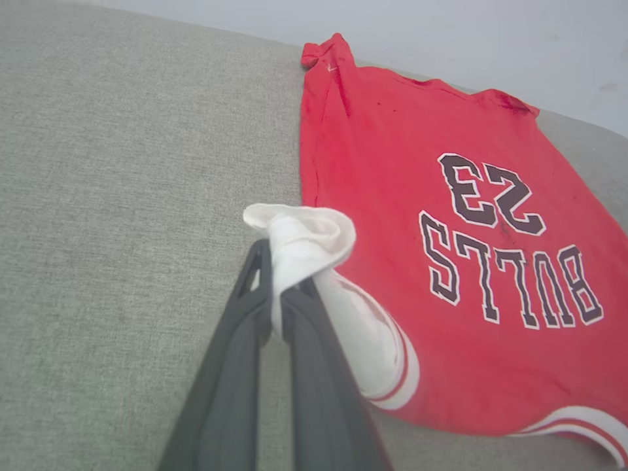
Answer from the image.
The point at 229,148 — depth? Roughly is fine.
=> Approx. 24 centimeters.
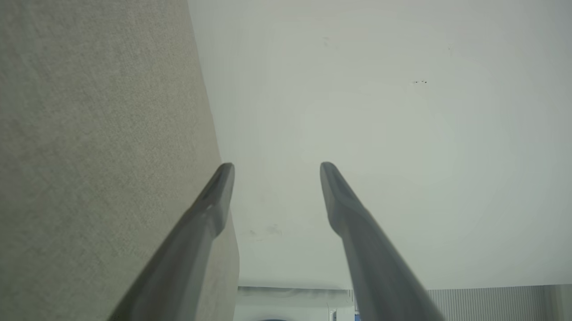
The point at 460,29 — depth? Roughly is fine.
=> Approx. 48 centimeters.
